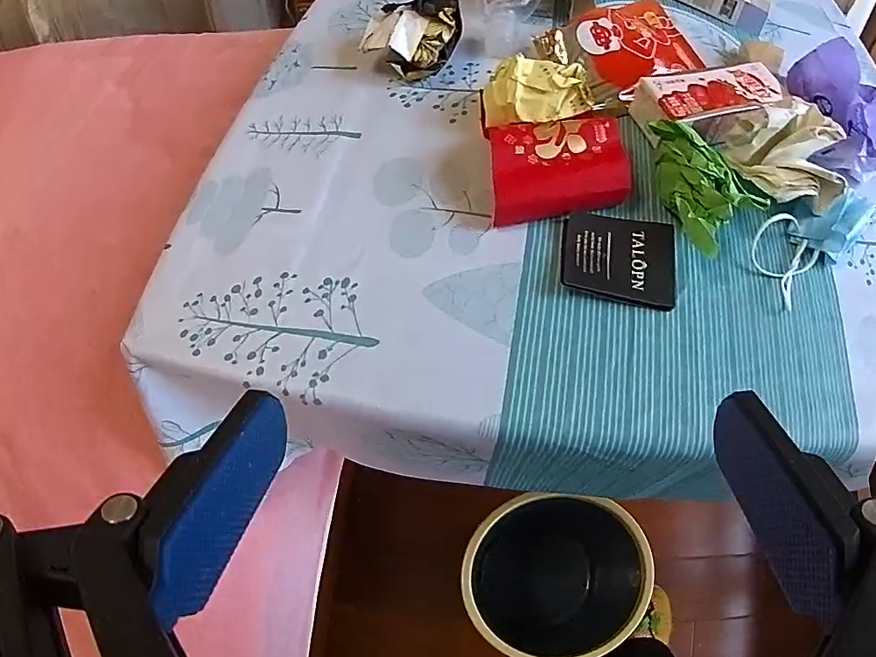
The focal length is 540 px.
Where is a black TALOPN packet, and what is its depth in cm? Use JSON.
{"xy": [620, 261], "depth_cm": 32.8}
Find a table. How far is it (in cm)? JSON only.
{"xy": [339, 320], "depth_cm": 30.3}
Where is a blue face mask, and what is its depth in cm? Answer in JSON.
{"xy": [829, 226], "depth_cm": 34.2}
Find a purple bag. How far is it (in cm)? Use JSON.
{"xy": [846, 94], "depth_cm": 39.7}
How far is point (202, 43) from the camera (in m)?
0.671
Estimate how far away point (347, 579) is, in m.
0.742
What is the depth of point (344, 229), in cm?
33.9
